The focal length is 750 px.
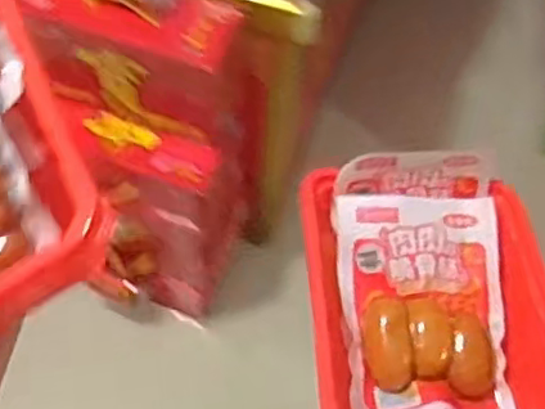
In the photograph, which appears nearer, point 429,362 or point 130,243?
point 429,362

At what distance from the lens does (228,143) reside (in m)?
1.217

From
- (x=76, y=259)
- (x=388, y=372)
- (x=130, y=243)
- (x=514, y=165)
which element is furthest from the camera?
(x=514, y=165)

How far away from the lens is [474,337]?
0.537 m

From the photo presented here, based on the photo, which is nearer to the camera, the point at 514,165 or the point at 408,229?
the point at 408,229

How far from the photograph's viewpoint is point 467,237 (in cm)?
56.6

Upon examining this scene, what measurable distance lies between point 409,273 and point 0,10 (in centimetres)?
33.0

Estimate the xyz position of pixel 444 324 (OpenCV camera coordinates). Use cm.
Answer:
(11.5, 8.0, 53.6)

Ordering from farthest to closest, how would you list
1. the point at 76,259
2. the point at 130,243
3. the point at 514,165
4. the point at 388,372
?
the point at 514,165 → the point at 130,243 → the point at 388,372 → the point at 76,259

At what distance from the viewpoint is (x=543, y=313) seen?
20.45 inches

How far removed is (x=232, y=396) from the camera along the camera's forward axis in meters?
1.436

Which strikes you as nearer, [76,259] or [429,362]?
[76,259]

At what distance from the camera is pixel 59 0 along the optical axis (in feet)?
3.566

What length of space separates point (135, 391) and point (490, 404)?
41.05 inches

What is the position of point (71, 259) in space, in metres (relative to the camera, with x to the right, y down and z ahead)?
(-0.091, 0.024, 0.335)

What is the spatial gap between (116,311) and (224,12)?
68.3 cm

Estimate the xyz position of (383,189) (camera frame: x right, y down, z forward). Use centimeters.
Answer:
(8.2, -1.2, 57.2)

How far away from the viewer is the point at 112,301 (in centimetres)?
147.6

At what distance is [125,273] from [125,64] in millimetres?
500

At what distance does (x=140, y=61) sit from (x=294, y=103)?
12.34 inches

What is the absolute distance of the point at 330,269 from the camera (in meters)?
0.538

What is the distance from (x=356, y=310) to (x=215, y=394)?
3.114 ft

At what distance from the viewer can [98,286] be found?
1.455 meters
